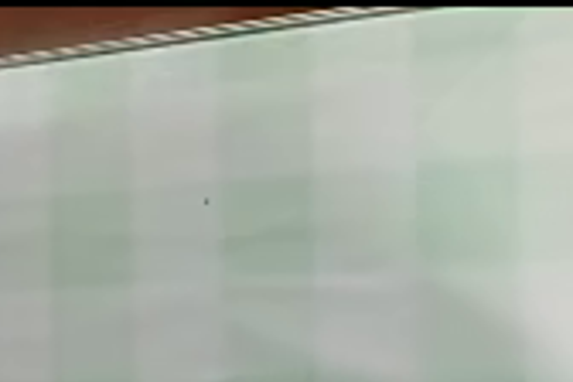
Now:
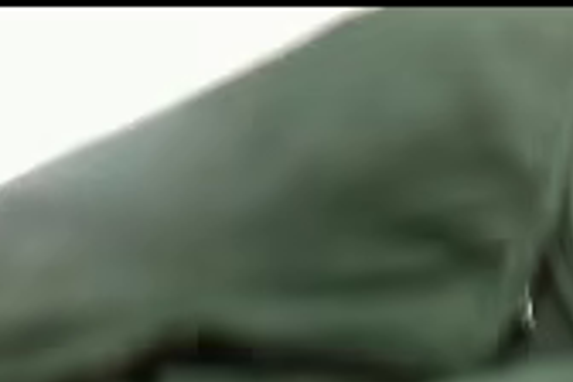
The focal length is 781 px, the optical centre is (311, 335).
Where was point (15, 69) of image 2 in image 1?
out of view
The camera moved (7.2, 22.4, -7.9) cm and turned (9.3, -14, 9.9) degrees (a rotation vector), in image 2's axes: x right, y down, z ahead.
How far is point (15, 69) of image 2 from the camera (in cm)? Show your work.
Same point in image 1: out of view, so can't triangulate
Depth by eye ≈ 46.9 cm
